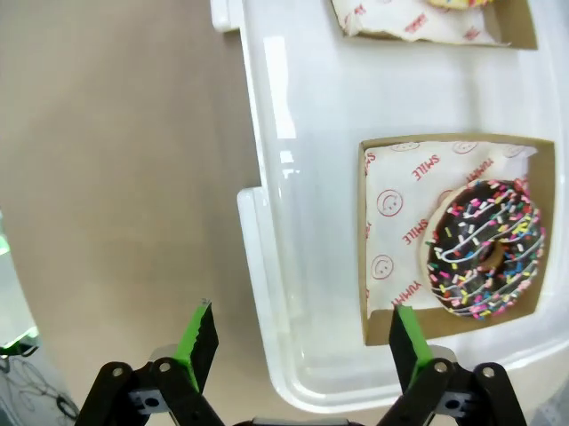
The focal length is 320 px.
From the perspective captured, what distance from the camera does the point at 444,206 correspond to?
0.593 ft

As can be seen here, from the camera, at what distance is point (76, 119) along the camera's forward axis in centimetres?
20.7

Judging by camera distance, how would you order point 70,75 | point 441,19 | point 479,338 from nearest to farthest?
1. point 441,19
2. point 70,75
3. point 479,338

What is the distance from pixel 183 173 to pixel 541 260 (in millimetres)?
262

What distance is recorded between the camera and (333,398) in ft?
0.73

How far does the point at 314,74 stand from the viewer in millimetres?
188

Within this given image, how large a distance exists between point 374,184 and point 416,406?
0.15m

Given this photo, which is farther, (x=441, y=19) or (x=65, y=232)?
(x=65, y=232)

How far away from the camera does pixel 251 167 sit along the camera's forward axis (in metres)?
0.21

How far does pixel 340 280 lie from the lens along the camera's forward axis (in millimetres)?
218

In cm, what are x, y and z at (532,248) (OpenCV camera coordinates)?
(16.4, 1.8, 16.8)

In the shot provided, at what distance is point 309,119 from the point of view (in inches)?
7.68

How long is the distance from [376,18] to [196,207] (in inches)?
6.88

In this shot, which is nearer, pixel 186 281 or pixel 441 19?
pixel 441 19

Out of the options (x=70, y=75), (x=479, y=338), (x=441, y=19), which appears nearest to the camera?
(x=441, y=19)

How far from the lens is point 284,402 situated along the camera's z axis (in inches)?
10.12

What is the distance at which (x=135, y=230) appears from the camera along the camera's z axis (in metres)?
0.23

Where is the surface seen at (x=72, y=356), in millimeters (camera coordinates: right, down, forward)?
(-222, 141, 263)

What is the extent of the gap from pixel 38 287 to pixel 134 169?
0.559 feet

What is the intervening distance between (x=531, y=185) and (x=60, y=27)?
15.39 inches

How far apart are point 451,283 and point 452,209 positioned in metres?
0.04

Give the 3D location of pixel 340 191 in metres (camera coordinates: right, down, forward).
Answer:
(0.036, -0.019, 0.204)

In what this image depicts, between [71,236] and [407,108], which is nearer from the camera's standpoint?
[407,108]
